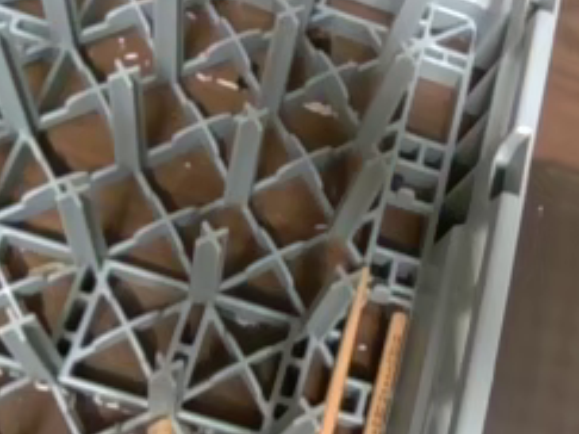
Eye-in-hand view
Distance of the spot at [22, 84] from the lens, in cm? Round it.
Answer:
The camera is 34cm from the spot at [22, 84].
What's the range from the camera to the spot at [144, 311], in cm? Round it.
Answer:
36cm, roughly.
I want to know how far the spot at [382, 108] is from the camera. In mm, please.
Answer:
Close to 371mm.
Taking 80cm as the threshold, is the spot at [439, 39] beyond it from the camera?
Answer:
No
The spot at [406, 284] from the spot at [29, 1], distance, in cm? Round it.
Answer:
About 24cm apart.
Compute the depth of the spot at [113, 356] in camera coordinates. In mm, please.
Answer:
The camera is 347mm from the spot at [113, 356].
